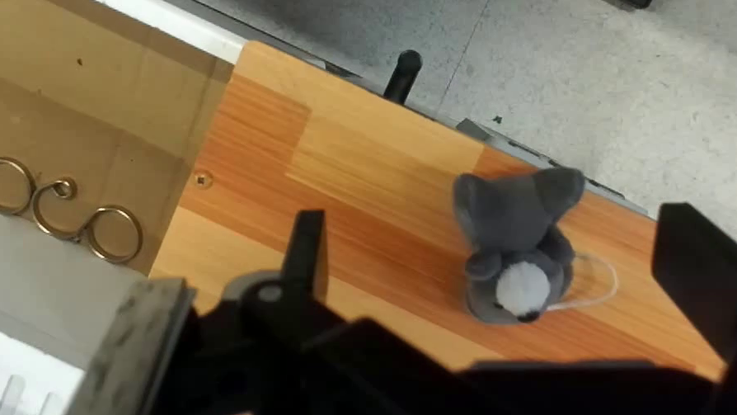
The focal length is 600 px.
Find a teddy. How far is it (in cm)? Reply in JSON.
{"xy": [511, 209], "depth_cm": 21.1}
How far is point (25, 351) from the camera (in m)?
0.266
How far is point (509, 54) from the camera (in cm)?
82.0
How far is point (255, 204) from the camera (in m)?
0.252
